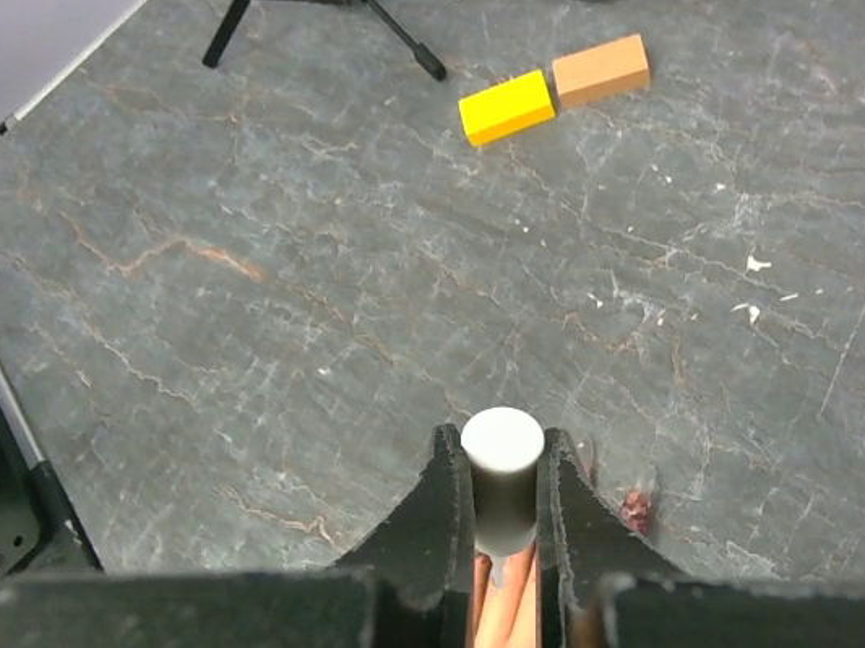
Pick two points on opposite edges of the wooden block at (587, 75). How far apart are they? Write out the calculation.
Real size ≈ 5.0 cm
Edges: (555, 85), (647, 58)
Size in pixels = sqrt((647 - 555)^2 + (85 - 58)^2) = 96 px
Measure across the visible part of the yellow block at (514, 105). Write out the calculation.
Real size ≈ 5.0 cm
Edges: (463, 125), (548, 92)
Size in pixels = sqrt((548 - 463)^2 + (125 - 92)^2) = 91 px
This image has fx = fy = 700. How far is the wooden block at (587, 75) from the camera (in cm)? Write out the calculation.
Distance = focal length * real size / size in pixels = 700 * 5.0 / 96 = 36.5 cm
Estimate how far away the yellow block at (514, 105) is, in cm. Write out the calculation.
Distance = focal length * real size / size in pixels = 700 * 5.0 / 91 = 38.5 cm
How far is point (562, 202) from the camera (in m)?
0.370
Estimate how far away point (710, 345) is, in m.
0.322
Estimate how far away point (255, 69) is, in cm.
47.5
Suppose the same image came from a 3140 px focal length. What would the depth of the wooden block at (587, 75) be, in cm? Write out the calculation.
Distance = focal length * real size / size in pixels = 3140 * 5.0 / 96 = 163.5 cm
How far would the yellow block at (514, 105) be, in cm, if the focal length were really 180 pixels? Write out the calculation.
Distance = focal length * real size / size in pixels = 180 * 5.0 / 91 = 9.9 cm
